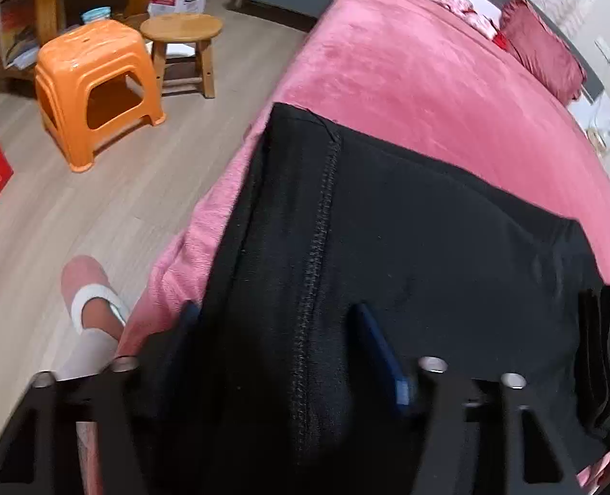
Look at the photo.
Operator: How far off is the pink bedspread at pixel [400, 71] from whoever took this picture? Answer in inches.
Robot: 11.1 in
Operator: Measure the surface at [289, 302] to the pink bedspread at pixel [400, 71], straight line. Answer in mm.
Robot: 301 mm
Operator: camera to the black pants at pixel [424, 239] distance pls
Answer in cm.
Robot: 13.9 cm
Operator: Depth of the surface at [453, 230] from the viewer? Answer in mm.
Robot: 148 mm
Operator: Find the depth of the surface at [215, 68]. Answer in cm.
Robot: 88.5 cm
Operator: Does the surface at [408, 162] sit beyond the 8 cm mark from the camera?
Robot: yes
